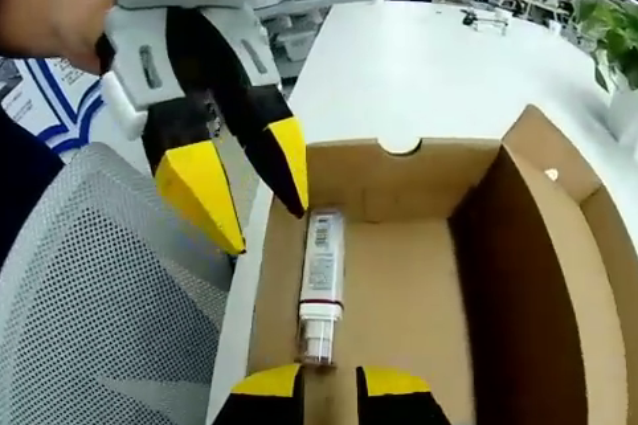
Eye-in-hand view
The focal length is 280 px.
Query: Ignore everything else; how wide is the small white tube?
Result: Somewhere near 27 mm.
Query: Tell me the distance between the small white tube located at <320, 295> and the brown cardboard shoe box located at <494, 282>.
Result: 125 mm or so.
